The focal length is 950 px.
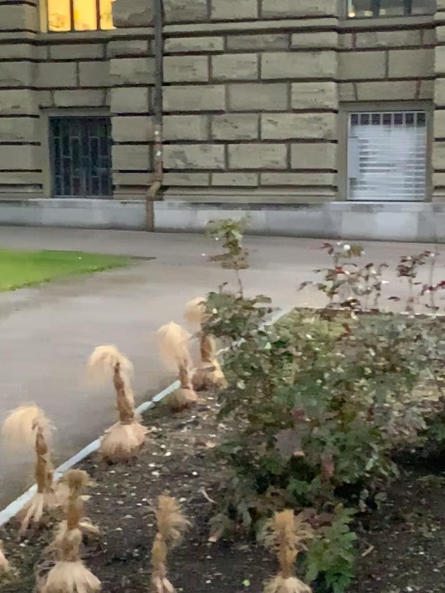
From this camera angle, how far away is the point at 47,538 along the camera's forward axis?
3.50m

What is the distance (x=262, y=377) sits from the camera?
11.4 ft

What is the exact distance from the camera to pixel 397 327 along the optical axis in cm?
341

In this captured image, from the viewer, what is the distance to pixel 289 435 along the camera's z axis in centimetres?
339

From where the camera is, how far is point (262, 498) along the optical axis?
3.57m

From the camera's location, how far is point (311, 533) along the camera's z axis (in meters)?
3.31

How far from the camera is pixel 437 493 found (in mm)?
3698

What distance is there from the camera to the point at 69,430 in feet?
16.5
